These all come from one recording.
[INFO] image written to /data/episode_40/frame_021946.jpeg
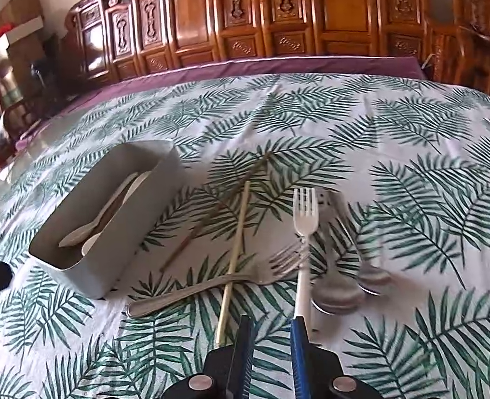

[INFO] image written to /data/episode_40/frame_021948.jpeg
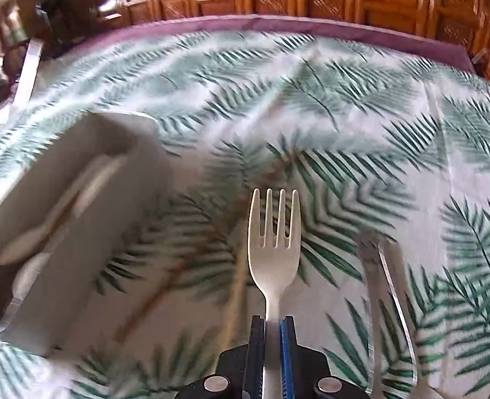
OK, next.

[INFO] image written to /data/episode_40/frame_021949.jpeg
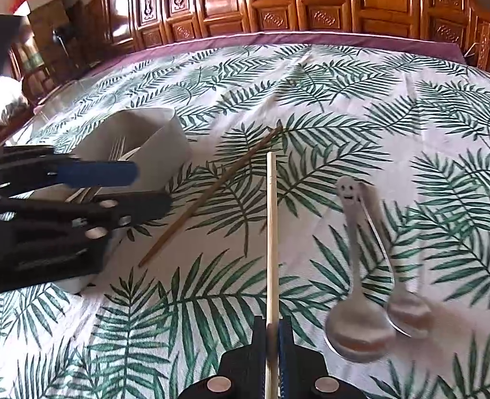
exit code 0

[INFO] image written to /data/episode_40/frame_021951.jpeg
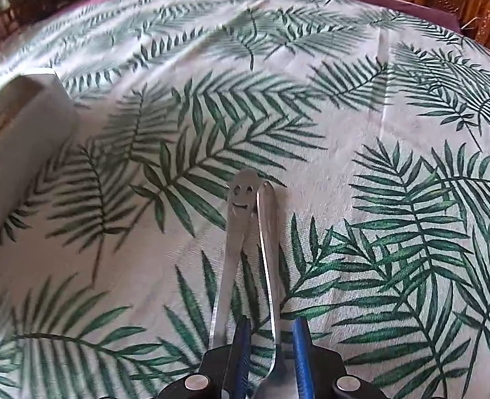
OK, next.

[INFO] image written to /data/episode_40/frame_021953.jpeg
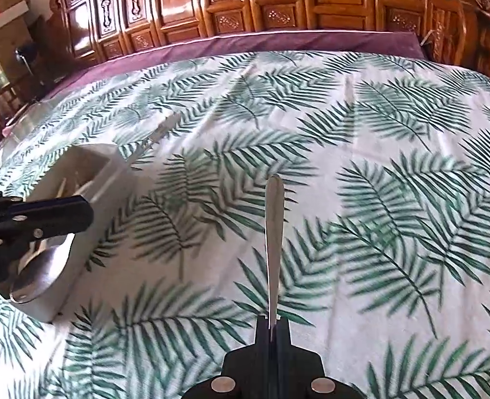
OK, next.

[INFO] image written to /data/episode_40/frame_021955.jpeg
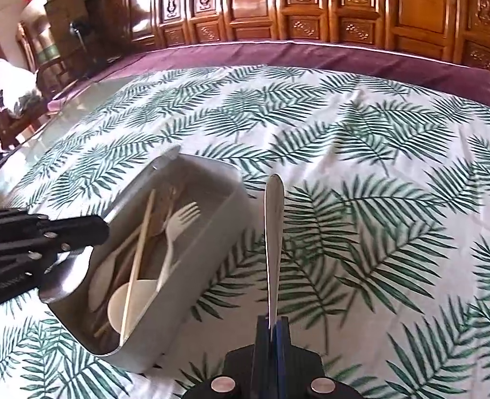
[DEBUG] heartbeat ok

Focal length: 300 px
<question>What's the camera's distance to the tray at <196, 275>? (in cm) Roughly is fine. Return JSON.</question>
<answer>{"value_cm": 24}</answer>
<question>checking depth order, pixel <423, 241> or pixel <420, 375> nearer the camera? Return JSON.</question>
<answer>{"value": "pixel <420, 375>"}</answer>
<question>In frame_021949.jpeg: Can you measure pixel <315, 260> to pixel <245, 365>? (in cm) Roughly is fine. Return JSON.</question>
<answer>{"value_cm": 13}</answer>
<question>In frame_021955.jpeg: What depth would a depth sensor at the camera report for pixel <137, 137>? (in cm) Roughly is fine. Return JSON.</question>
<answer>{"value_cm": 49}</answer>
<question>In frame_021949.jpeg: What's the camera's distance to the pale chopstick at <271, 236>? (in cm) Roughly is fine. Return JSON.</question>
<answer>{"value_cm": 15}</answer>
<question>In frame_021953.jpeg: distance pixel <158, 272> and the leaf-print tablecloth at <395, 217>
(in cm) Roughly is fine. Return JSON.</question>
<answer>{"value_cm": 21}</answer>
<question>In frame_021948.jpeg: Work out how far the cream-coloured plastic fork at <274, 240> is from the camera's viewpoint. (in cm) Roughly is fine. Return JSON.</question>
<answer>{"value_cm": 15}</answer>
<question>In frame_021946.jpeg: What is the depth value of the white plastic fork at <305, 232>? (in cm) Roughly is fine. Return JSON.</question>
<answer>{"value_cm": 28}</answer>
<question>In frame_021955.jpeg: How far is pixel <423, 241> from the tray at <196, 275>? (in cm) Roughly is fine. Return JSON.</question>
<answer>{"value_cm": 21}</answer>
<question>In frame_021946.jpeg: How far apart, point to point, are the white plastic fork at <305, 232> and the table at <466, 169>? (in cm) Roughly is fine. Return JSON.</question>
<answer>{"value_cm": 24}</answer>
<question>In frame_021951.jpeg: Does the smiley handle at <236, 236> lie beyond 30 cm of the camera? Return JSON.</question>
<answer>{"value": false}</answer>
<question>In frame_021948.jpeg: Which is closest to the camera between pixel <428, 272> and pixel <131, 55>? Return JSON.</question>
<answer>{"value": "pixel <428, 272>"}</answer>
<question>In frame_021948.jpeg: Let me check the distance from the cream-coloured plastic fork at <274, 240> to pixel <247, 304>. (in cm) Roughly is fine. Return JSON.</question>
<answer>{"value_cm": 5}</answer>
